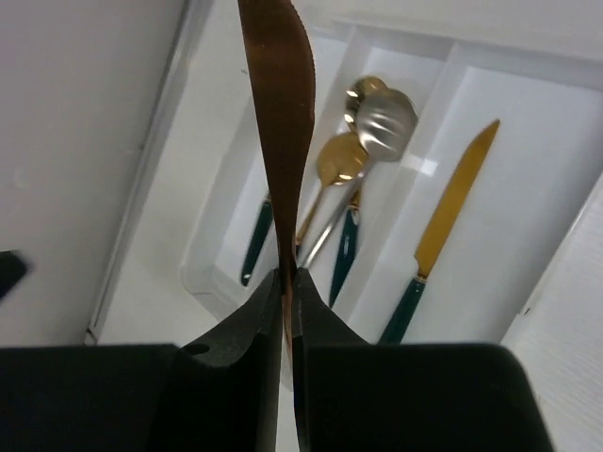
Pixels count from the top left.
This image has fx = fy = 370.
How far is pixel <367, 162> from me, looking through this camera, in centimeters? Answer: 28.4 cm
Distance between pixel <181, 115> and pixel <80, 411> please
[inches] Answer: 18.4 in
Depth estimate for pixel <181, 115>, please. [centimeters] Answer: 45.2 cm
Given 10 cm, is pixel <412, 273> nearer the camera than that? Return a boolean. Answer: false
